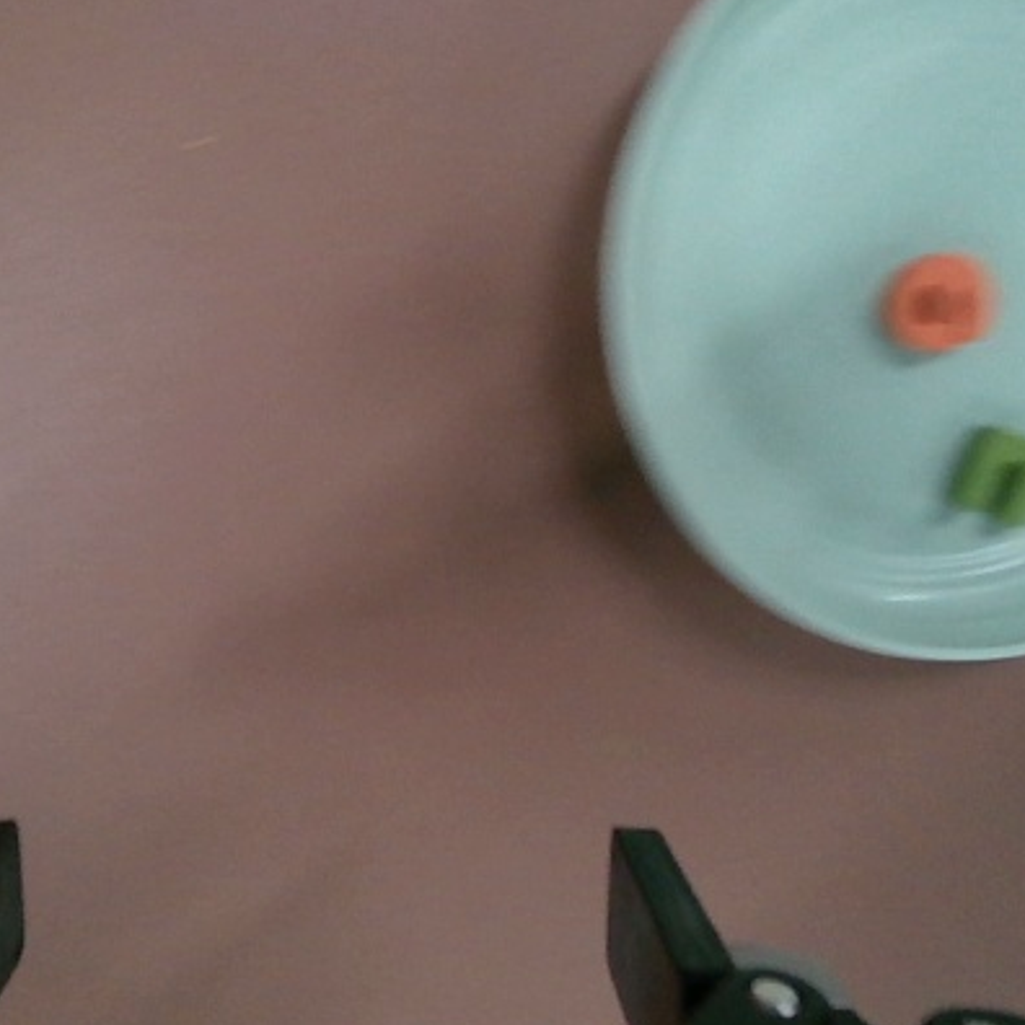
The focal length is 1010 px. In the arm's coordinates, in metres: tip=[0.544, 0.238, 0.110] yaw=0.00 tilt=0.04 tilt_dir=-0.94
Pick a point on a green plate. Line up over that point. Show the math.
Green plate: pixel (720, 482)
Spot straight below the gripper: (336, 640)
Gap right in the picture ~ 0.101 m
Gap up in the picture ~ 0.044 m
Picture right, in the arm's axes = (cos(yaw), sin(yaw)) = (cos(0.00), sin(0.00)) = (1.000, 0.000)
Picture up, in the arm's axes = (-sin(yaw), cos(yaw)) = (0.000, 1.000)
Move = gap right * picture right + gap up * picture up = 0.101 * (1.000, 0.000) + 0.044 * (0.000, 1.000) = (0.101, 0.044) m
Goal = tip + move = (0.544, 0.238) + (0.101, 0.044) = (0.645, 0.282) m
Distance to move = sqrt(0.101**2 + 0.044**2) = 0.110 m
Lined up to begin with (within 0.02 m)? 0.110 >= 0.02, so no
